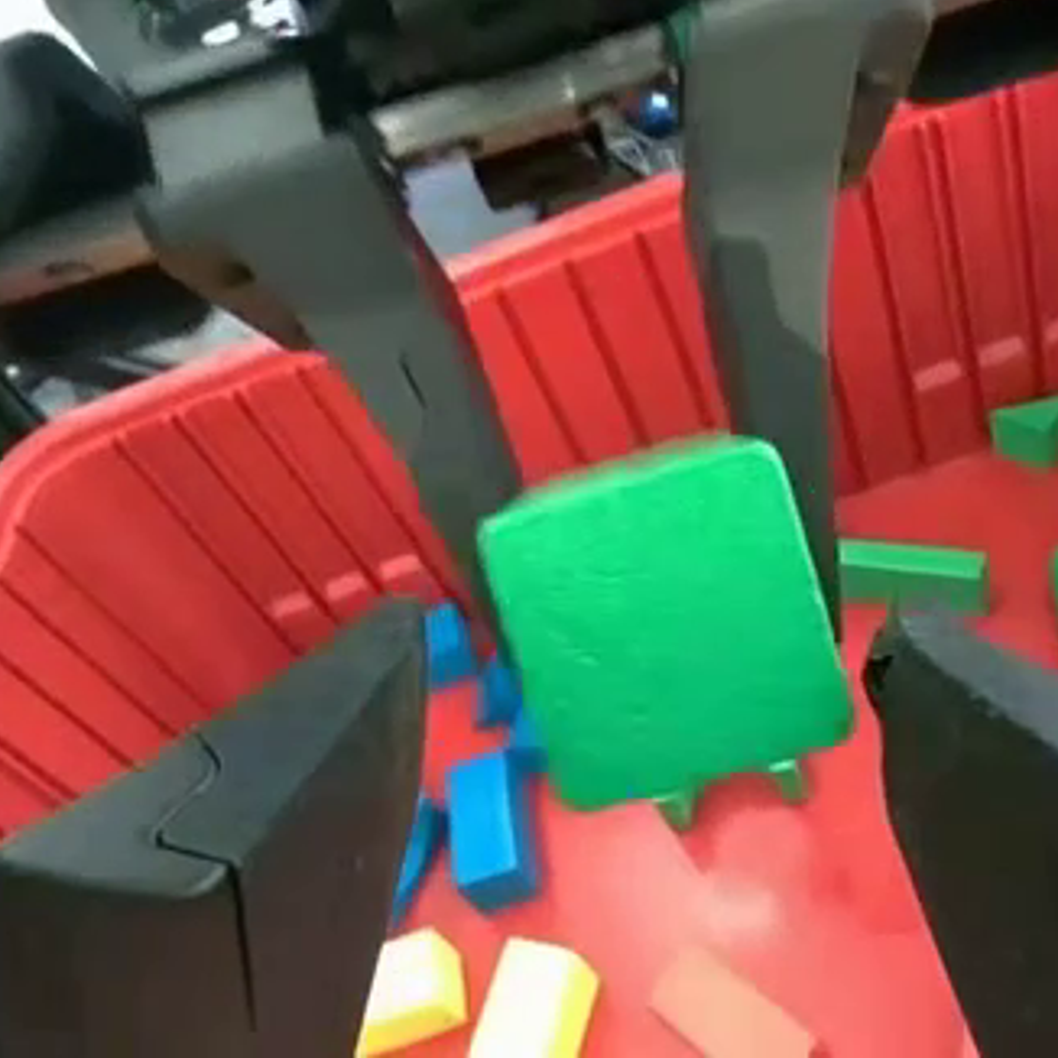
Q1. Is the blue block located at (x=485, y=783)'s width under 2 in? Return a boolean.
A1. True

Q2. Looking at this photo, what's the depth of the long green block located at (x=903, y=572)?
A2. 18.9 in

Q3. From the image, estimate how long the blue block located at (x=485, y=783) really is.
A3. 2.5 in

